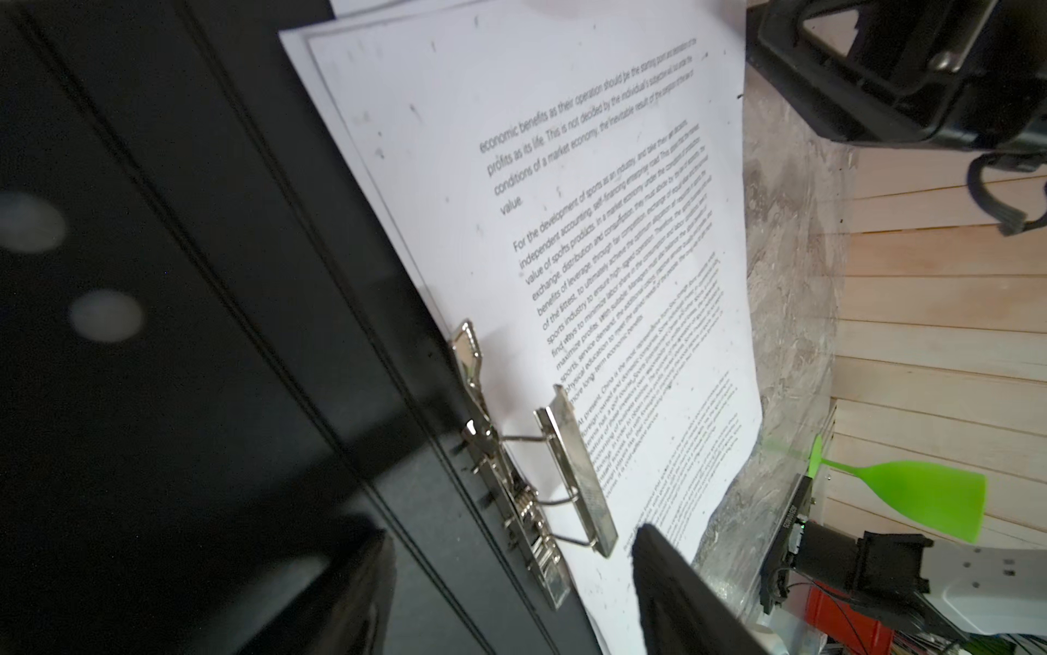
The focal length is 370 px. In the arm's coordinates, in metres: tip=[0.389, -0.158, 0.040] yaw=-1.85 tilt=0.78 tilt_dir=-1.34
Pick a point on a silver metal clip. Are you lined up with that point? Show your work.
Silver metal clip: at (514, 494)
Where the gripper would land if lowered straight down: (456, 507)
Offset right in the image ≈ 0.020 m
Offset up in the image ≈ -0.002 m
Image right, in the arm's axes = (cos(yaw), sin(yaw)) = (cos(-1.85), sin(-1.85)) = (-0.276, -0.961)
Image up, in the arm's axes = (-sin(yaw), cos(yaw)) = (0.961, -0.276)
Move = offset right × image right + offset up × image up = 0.020 × (-0.276, -0.961) + (-0.002) × (0.961, -0.276) = (-0.007, -0.019) m
New position = tip + move = (0.389, -0.158) + (-0.007, -0.019) = (0.382, -0.177) m
Length of the move = √((-0.007)² + (-0.019)²) = 0.02025 m
Lined up (within 0.02 m)? 0.02025 ≥ 0.02, so no
